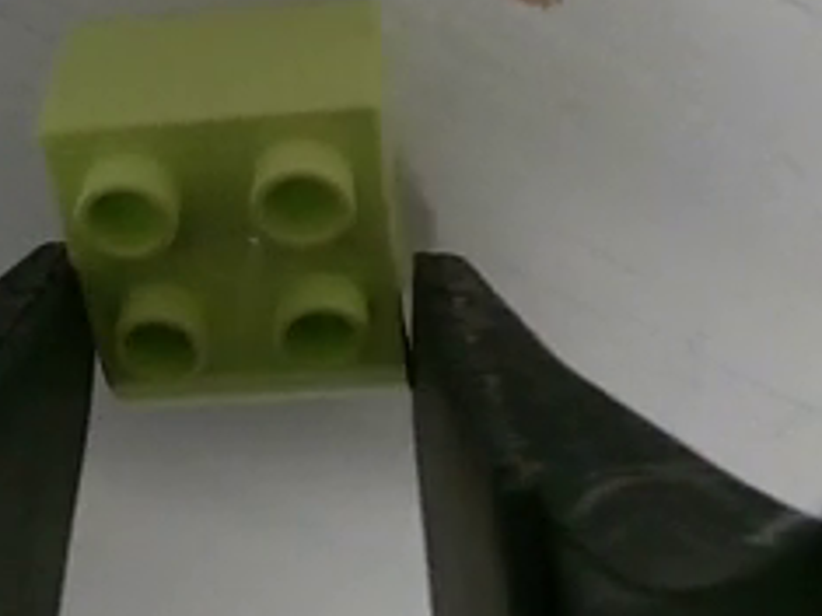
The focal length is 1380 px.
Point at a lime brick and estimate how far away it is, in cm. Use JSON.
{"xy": [232, 201], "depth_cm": 13.0}
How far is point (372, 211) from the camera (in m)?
0.13
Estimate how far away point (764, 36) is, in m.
0.14
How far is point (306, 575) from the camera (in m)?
0.19
